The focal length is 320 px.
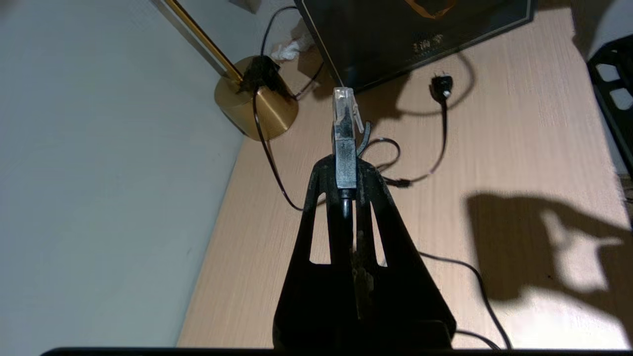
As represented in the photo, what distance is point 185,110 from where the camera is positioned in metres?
0.53

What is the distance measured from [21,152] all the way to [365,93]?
1.550ft

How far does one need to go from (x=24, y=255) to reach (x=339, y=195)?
38.6 centimetres

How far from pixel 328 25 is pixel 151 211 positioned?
1.209ft

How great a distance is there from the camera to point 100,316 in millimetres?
391

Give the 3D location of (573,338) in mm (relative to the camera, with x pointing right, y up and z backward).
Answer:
(244, -148, -302)

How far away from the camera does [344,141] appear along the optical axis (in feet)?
0.37

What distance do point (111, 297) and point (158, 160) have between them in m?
0.19

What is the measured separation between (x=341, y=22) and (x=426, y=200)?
0.28m

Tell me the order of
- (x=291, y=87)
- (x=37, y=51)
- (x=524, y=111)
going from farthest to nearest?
(x=291, y=87) → (x=524, y=111) → (x=37, y=51)

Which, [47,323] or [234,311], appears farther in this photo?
[234,311]

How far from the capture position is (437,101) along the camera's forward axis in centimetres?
49.4

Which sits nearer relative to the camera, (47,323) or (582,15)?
(47,323)

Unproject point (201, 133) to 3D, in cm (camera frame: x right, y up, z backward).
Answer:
(-19.8, 8.4, -55.1)

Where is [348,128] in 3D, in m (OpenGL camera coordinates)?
(0.011, 0.019, -0.116)

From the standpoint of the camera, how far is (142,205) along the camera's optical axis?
44.9 centimetres

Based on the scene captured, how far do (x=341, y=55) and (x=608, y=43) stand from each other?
1.176ft

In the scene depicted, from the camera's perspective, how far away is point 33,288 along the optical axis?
0.33 m

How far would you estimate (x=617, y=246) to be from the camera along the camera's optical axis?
320 millimetres

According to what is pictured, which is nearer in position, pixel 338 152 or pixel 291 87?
pixel 338 152

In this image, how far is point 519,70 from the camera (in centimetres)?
45.8

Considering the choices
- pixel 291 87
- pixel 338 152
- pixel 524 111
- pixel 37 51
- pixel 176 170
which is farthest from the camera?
pixel 291 87

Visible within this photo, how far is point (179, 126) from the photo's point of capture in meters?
0.51
